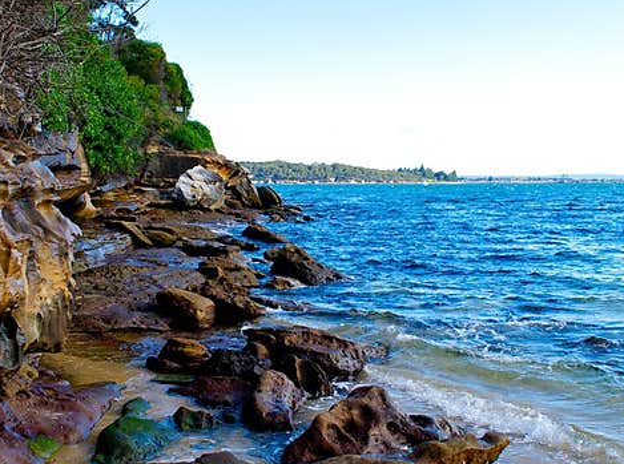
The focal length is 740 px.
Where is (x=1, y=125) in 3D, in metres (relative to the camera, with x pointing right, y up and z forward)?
(-4.41, 1.51, 10.51)

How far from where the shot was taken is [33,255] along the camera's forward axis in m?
9.45

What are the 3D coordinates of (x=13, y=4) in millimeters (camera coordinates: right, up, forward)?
(-3298, 2514, 8193)

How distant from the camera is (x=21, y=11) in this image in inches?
338

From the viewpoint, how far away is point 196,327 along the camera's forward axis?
45.5 ft

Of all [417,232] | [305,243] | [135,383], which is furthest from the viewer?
[417,232]

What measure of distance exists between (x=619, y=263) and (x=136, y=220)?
1793 cm

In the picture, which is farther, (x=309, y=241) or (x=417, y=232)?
(x=417, y=232)

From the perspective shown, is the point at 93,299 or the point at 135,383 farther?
the point at 93,299

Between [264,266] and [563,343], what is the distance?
11.5 m

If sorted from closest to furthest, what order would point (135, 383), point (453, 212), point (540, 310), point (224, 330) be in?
1. point (135, 383)
2. point (224, 330)
3. point (540, 310)
4. point (453, 212)

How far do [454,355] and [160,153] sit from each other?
29.8m

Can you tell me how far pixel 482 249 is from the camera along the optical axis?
3351 cm

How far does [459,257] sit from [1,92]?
22.7 meters

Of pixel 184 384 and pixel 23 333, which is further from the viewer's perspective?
pixel 184 384

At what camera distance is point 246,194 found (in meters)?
48.7

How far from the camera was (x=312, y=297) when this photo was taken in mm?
18886

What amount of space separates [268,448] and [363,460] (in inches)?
72.4

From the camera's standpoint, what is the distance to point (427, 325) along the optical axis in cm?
1587

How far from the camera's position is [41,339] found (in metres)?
10.1

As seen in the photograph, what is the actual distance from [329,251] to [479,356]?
1782cm

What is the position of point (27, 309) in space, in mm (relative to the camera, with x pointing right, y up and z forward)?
(-3434, -934, 8881)

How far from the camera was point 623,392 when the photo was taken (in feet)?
35.4
